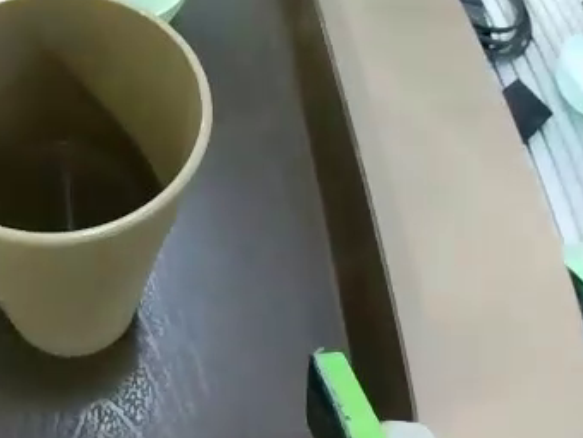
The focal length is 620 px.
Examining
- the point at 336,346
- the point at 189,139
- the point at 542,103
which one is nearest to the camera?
the point at 189,139

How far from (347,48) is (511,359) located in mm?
241

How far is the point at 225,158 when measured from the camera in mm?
359

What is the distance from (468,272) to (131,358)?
0.21 metres

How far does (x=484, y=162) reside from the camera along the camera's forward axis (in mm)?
425

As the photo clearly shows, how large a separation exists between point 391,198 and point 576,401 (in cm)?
17.8

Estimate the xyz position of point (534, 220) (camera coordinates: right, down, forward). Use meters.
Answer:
(0.170, 0.003, 0.414)

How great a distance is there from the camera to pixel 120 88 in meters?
0.21

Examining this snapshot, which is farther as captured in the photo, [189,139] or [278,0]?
[278,0]

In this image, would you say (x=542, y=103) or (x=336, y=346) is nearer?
(x=336, y=346)

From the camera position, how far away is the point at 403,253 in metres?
0.37

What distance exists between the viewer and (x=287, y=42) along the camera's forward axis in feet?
1.37

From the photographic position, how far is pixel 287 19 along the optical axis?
42.6 cm

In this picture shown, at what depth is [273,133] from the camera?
1.242ft

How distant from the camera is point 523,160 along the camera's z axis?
43.7 cm

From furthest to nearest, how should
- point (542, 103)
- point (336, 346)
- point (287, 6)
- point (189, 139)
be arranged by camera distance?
point (542, 103) → point (287, 6) → point (336, 346) → point (189, 139)

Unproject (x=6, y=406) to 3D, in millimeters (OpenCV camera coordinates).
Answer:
(-131, 91, 262)

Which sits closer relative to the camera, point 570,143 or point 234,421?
point 234,421

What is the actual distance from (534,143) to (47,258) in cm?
61.8

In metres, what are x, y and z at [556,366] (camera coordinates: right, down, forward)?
(0.170, 0.094, 0.365)

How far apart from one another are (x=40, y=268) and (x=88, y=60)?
8.6 cm

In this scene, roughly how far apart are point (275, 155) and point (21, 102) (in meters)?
0.18

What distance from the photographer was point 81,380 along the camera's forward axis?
0.28 meters
